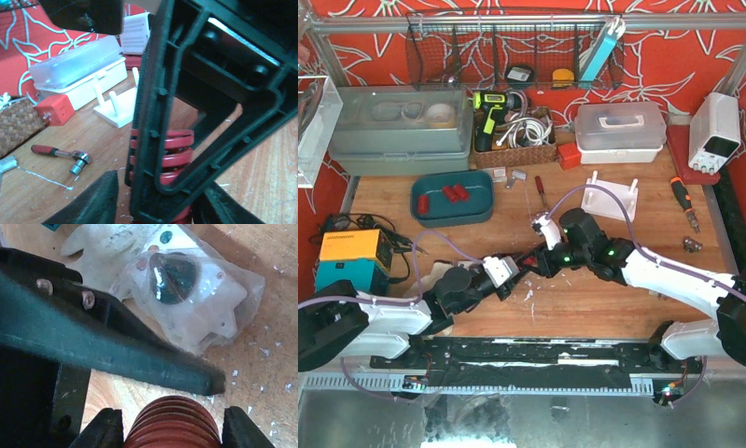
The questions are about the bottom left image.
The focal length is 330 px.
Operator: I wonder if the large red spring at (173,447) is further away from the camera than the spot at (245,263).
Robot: Nope
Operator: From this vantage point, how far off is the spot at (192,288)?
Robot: Maybe 22.8 centimeters.
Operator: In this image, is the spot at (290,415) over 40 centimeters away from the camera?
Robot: Nope
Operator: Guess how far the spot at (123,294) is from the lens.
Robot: The depth is 31.0 centimeters.
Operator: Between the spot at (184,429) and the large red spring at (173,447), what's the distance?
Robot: It's about 0.9 centimeters.
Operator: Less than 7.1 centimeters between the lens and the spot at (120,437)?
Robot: Nope
